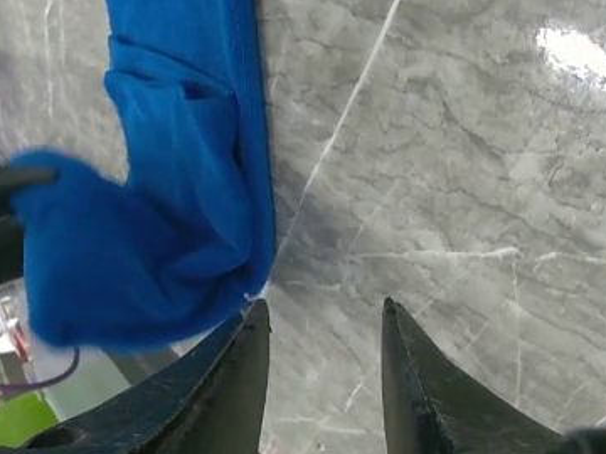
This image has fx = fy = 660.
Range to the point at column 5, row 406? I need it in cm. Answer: Approx. 135.6 cm.
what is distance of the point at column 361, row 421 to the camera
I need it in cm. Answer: Approx. 32.5 cm.
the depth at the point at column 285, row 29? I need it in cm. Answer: Approx. 26.9 cm.
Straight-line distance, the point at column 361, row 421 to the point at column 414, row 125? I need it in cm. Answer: Approx. 16.4 cm.
